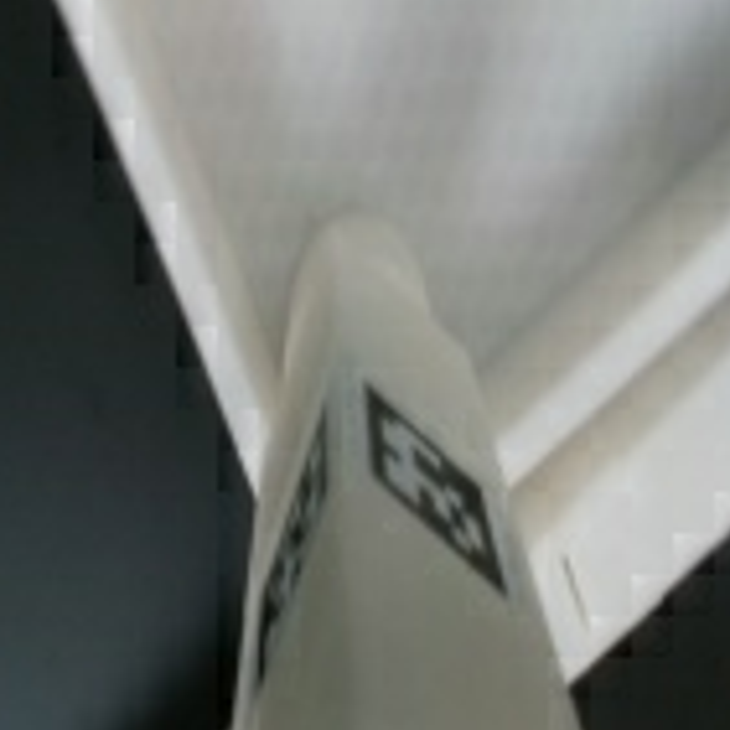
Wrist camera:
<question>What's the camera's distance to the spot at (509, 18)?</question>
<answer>18.2 centimetres</answer>
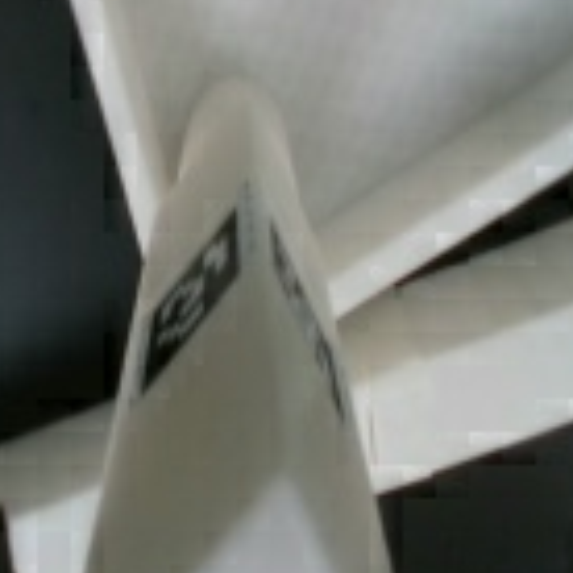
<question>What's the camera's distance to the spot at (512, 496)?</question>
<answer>23.4 centimetres</answer>
